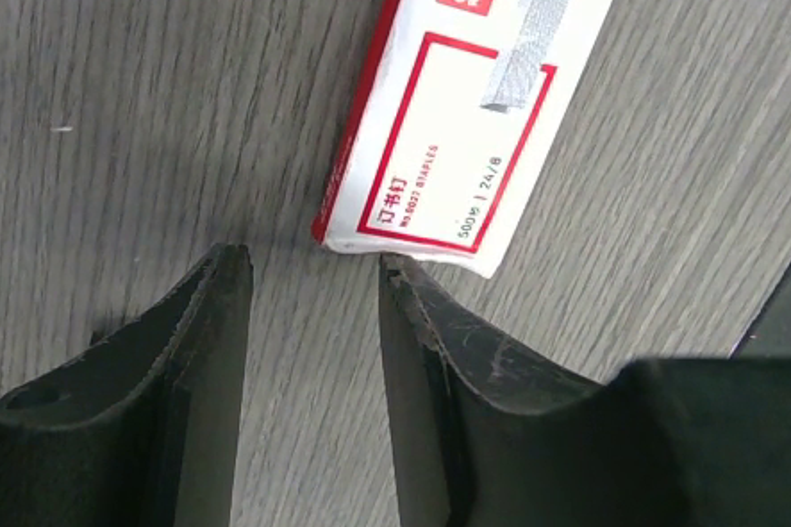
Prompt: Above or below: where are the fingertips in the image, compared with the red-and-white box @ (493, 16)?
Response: below

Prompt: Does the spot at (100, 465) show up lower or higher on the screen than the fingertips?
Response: lower

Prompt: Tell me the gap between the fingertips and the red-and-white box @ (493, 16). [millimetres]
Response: 62 millimetres

